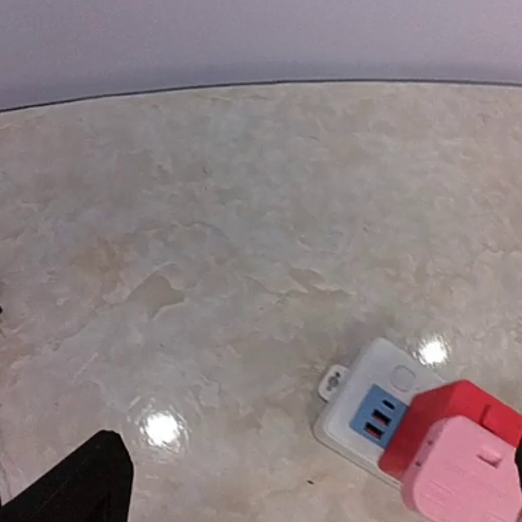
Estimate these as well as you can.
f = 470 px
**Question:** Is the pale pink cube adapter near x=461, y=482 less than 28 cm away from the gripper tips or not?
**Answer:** yes

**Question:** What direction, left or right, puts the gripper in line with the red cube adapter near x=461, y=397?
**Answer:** Hmm, right.

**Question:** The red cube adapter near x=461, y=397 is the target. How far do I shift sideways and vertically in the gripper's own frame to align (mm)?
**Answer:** You'd move 79 mm to the right and 103 mm down.

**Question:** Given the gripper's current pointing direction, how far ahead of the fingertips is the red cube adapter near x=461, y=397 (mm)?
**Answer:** Roughly 110 mm ahead of the tips.

